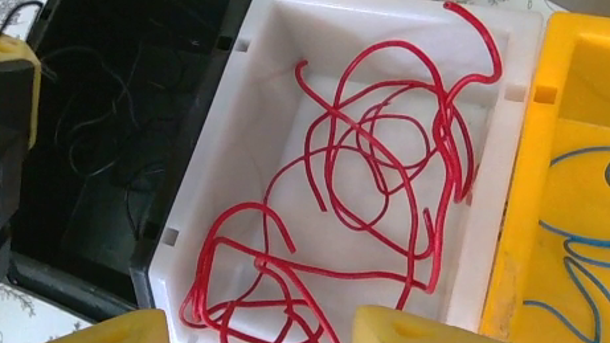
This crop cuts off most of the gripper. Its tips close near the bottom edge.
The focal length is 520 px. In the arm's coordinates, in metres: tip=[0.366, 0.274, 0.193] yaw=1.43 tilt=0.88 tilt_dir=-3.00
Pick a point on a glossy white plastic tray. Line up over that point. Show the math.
Glossy white plastic tray: pixel (283, 82)
Spot straight below the gripper: (376, 341)
Offset right in the image ≈ -0.030 m
Offset up in the image ≈ 0.126 m
Image right, in the arm's axes = (cos(yaw), sin(yaw)) = (cos(1.43), sin(1.43)) = (0.140, 0.990)
Image up, in the arm's axes = (-sin(yaw), cos(yaw)) = (-0.990, 0.140)
Move = offset right × image right + offset up × image up = -0.030 × (0.140, 0.990) + 0.126 × (-0.990, 0.140) = (-0.129, -0.012) m
Target = tip + move = (0.366, 0.274) + (-0.129, -0.012) = (0.237, 0.262) m
Distance to move = √((-0.129)² + (-0.012)²) = 0.130 m
Lined up to begin with (within 0.02 m)? 0.130 ≥ 0.02, so no
